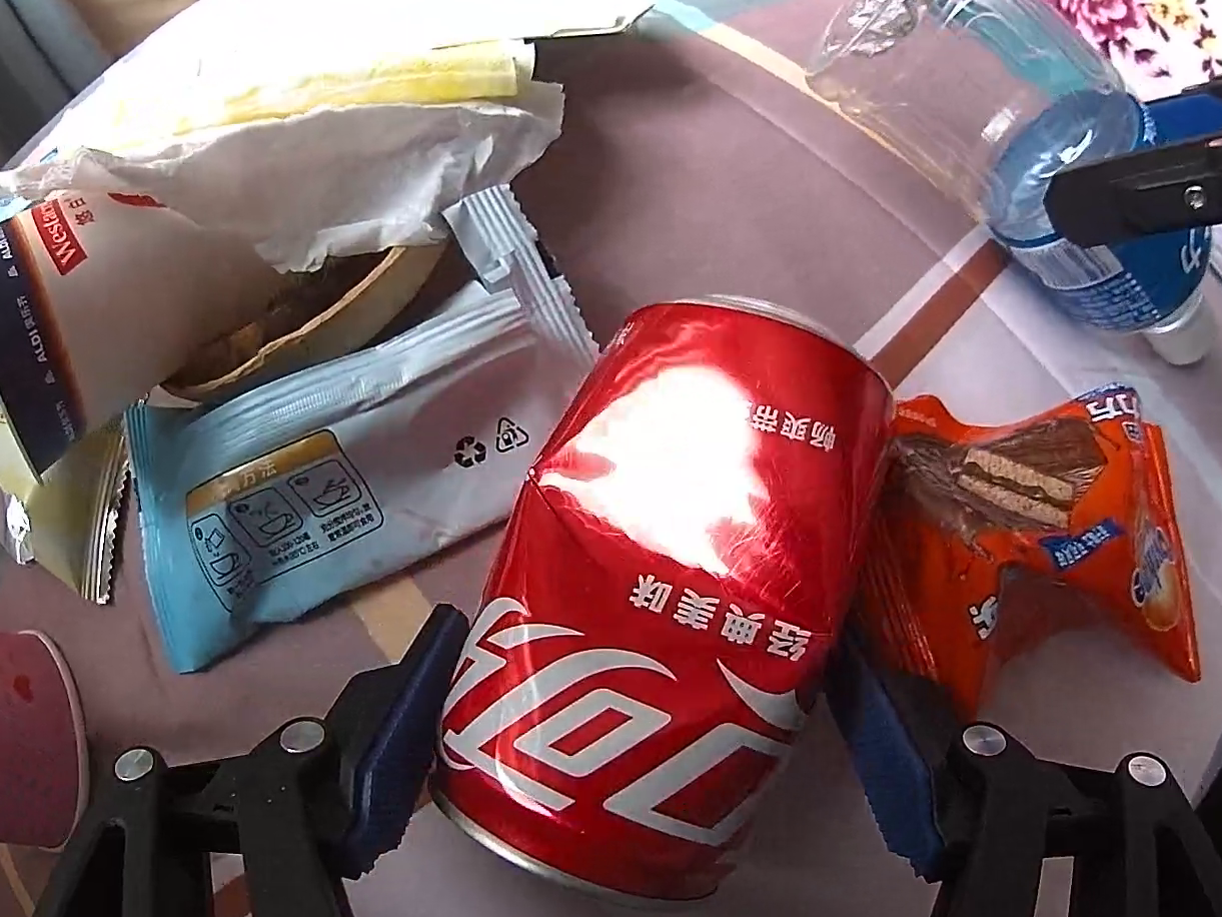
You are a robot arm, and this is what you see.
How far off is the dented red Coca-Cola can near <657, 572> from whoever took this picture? 8.6 cm
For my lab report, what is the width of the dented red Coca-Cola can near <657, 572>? 5.3 cm
